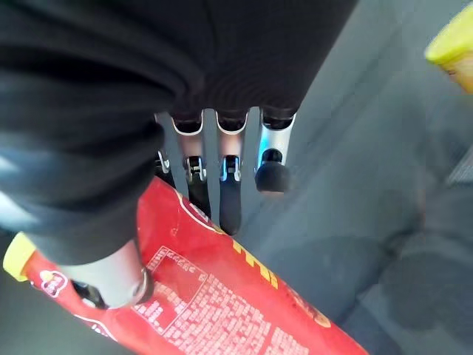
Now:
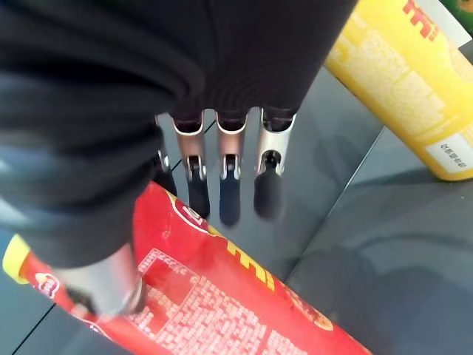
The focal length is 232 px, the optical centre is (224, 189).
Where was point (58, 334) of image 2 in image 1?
hidden
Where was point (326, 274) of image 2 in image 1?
[443, 277]
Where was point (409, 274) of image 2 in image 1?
out of view
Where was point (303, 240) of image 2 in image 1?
[414, 241]
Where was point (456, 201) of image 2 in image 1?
out of view
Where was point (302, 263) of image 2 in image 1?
[412, 261]
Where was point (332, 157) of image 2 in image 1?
[454, 161]
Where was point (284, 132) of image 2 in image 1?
on the gripper
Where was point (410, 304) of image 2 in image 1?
out of view
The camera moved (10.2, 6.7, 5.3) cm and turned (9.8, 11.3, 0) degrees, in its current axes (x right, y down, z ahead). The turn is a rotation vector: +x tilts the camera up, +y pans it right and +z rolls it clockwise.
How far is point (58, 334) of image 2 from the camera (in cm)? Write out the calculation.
Same point in image 1: hidden, so can't triangulate
Estimated depth ≈ 27.2 cm
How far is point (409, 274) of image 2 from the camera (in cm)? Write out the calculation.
Same point in image 1: out of view, so can't triangulate
Estimated depth ≈ 18.3 cm
